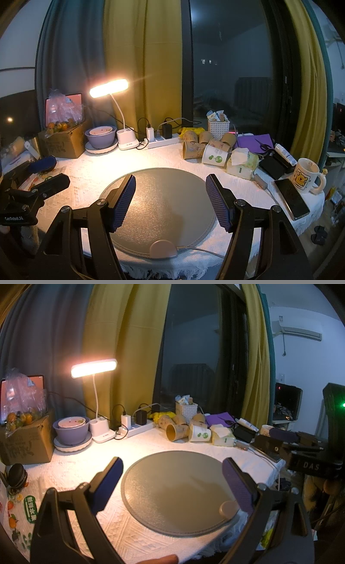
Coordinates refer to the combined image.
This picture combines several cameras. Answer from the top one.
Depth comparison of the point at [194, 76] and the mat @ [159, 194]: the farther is the point at [194, 76].
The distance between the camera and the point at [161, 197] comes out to 0.325 metres.
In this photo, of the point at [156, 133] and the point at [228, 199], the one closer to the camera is the point at [228, 199].
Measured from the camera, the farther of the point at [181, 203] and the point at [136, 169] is the point at [136, 169].
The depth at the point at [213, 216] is 0.257 metres.
